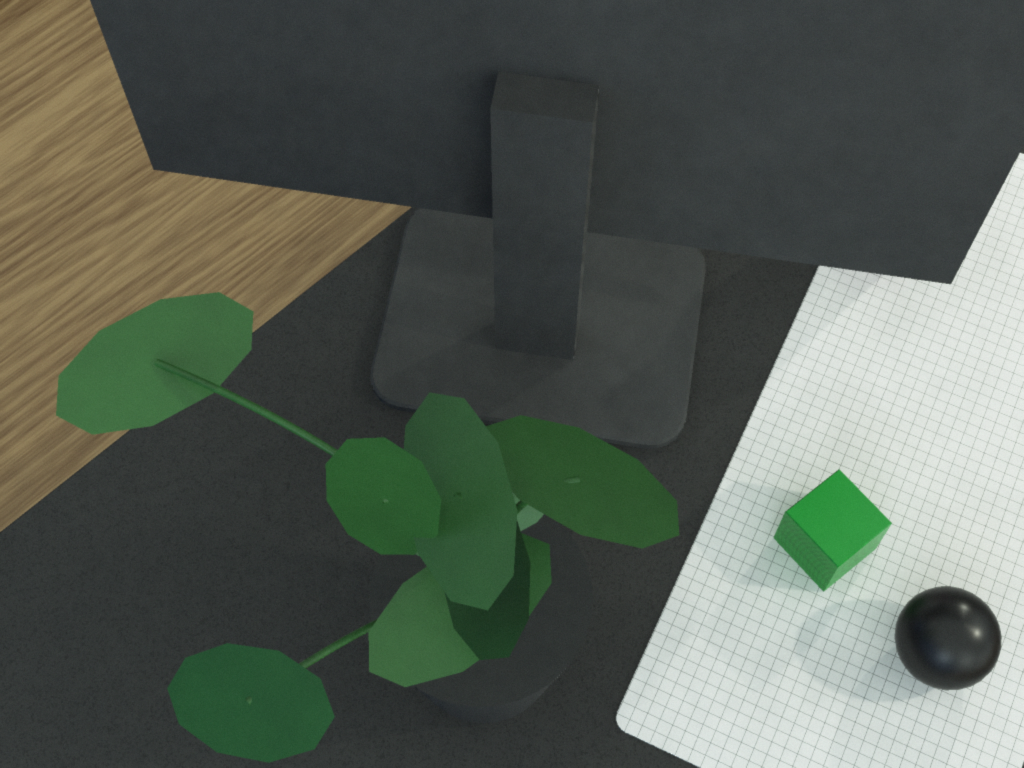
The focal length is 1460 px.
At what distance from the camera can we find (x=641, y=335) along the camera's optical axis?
1024mm

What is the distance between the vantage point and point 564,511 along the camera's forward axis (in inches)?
26.92

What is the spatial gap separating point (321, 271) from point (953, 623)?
3.634 ft

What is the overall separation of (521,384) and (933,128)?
0.35m

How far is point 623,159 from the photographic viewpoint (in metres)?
0.84

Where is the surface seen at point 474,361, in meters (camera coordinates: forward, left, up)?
(1.015, 0.026, 0.016)

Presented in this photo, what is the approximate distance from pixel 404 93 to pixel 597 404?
10.91 inches

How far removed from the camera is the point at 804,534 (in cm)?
91.9

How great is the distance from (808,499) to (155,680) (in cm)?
42.8

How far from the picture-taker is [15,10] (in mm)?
2009

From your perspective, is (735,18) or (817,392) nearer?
(735,18)

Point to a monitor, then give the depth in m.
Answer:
(591, 149), 0.807 m

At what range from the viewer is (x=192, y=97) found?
86.1cm

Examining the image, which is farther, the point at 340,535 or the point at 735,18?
the point at 340,535

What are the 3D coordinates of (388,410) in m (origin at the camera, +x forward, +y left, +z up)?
(1.009, 0.085, -0.018)

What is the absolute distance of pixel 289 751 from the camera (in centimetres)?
70.0

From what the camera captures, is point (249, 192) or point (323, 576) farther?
point (249, 192)

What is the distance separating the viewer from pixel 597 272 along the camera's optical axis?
104.7 centimetres
